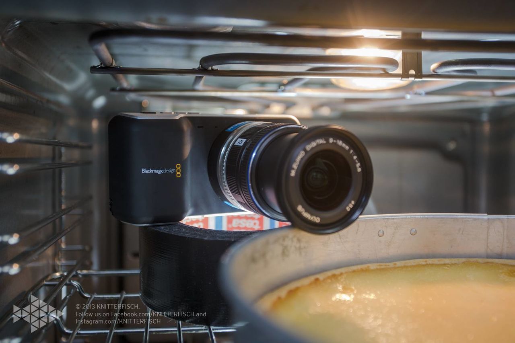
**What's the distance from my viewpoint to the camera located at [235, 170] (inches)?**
around 14.3 inches

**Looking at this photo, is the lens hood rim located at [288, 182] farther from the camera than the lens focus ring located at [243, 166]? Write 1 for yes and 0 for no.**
0

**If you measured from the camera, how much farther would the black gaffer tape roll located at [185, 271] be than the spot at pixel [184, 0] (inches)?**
around 2.0 inches

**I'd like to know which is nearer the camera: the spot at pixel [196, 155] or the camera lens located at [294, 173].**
the camera lens located at [294, 173]

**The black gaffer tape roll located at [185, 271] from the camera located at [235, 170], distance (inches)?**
around 2.5 inches

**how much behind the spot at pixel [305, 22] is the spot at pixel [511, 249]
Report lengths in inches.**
around 2.1 inches

